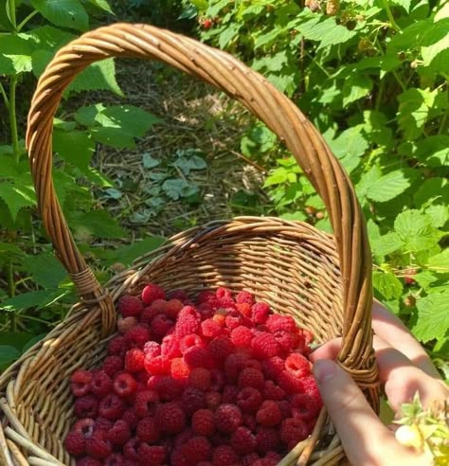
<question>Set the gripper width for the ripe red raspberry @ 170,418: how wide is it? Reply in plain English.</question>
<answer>A grasp on the ripe red raspberry @ 170,418 requires a jaw opening of about 1.8 centimetres.</answer>
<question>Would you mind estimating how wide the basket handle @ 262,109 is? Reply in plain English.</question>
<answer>The basket handle @ 262,109 is approximately 19.7 centimetres in width.</answer>
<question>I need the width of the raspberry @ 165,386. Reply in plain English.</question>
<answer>Measured across, the raspberry @ 165,386 comes to 1.6 centimetres.</answer>
